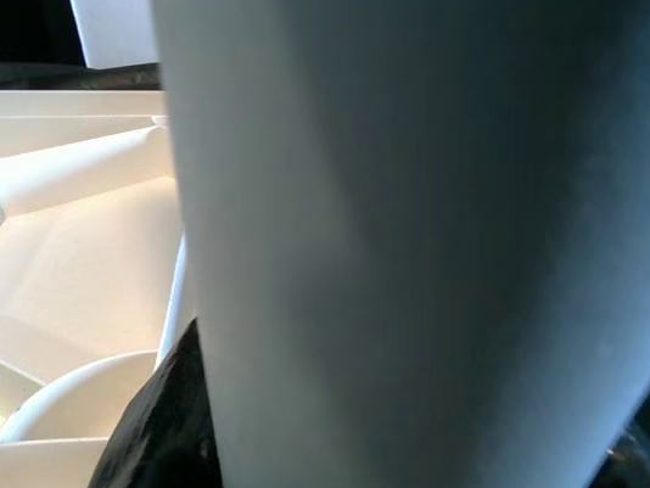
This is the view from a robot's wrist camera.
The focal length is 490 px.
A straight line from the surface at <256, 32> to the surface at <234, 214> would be 0.018 meters long.
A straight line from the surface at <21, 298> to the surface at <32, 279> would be 0.012 meters long.
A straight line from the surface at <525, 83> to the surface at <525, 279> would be 0.018 meters long.
